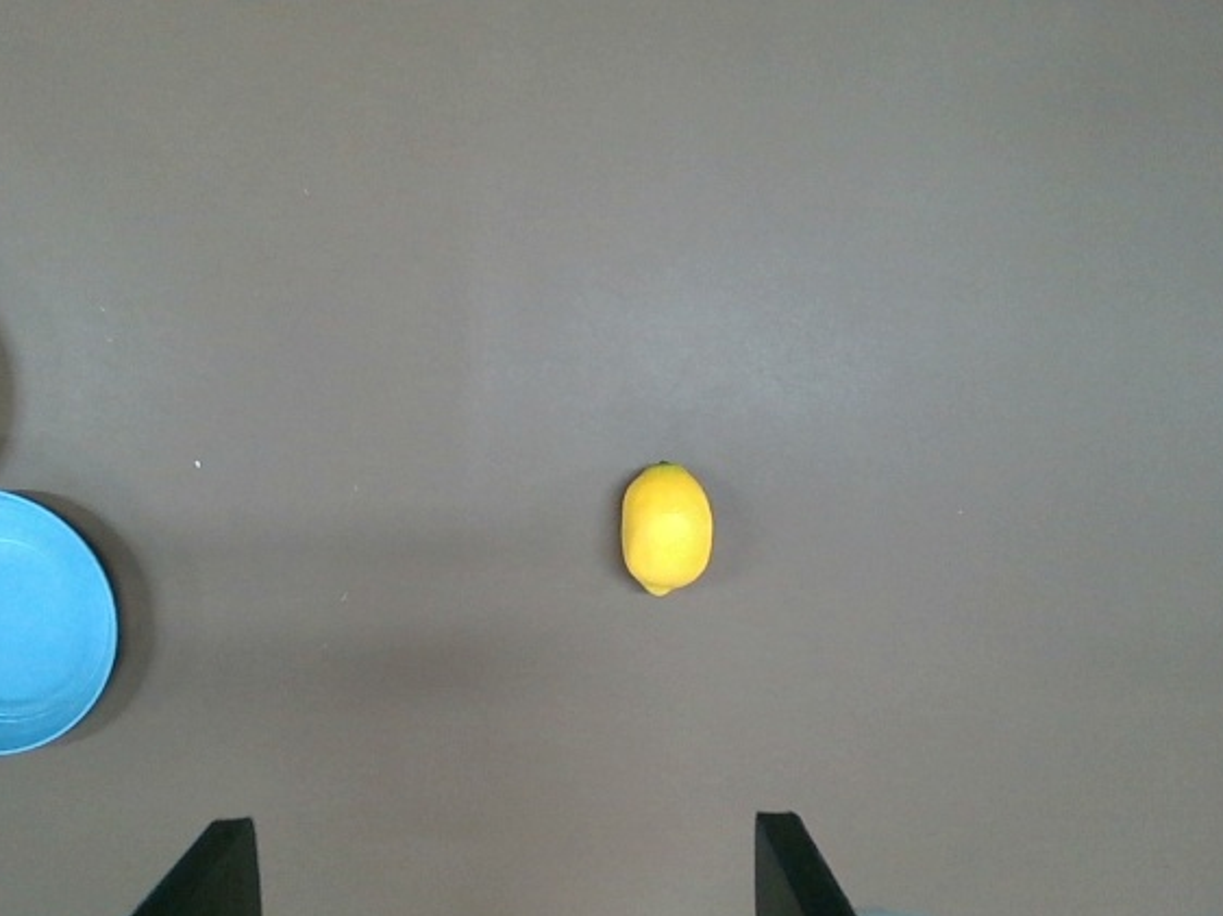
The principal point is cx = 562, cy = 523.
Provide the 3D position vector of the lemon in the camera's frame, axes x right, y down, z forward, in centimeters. (6.9, -0.2, 56.0)
